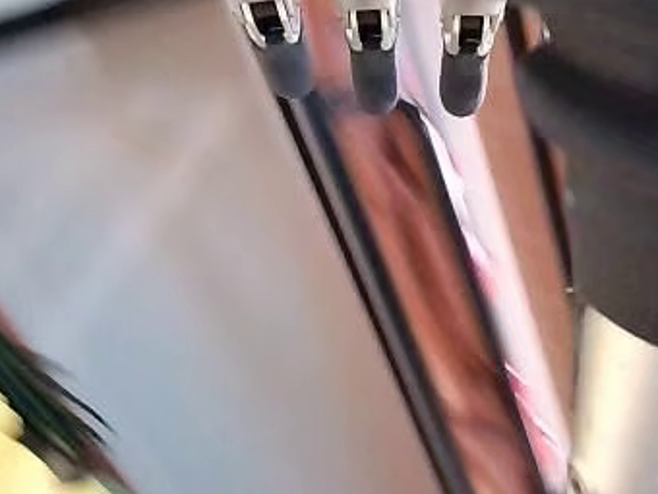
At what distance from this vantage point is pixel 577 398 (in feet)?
0.298

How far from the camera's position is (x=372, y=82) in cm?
19.8

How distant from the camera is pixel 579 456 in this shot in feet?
0.308

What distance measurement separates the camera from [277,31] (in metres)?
0.166

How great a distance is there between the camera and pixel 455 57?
0.552ft

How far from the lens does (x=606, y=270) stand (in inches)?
2.88

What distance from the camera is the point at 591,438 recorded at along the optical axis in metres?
0.089
